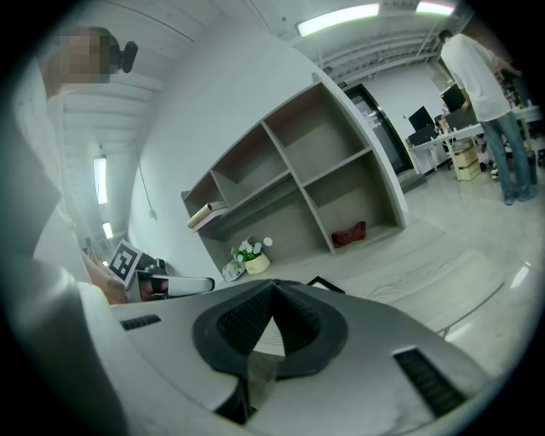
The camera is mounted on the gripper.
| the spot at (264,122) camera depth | 40.0 cm |
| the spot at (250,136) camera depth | 46.2 cm |
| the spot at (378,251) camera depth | 30.2 cm |
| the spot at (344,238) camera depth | 44.7 cm |
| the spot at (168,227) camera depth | 117.8 cm |
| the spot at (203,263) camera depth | 104.6 cm |
